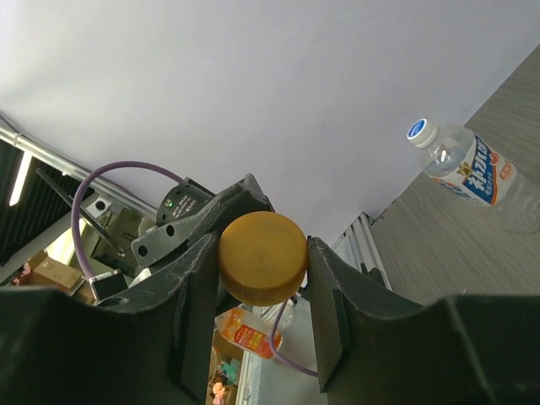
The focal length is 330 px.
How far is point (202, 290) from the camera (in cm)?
9.0
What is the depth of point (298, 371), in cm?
71.3
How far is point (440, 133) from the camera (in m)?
0.378
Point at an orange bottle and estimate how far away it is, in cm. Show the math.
Pixel: (246, 331)
Opposite edges: (239, 347), (254, 315)
Apparent size = √((254 − 239)² + (347 − 315)²) = 35 px
Actual size ≈ 8.3 cm
Distance = focal length × actual size / apparent size = 330 × 8.3 / 35 = 78.3 cm
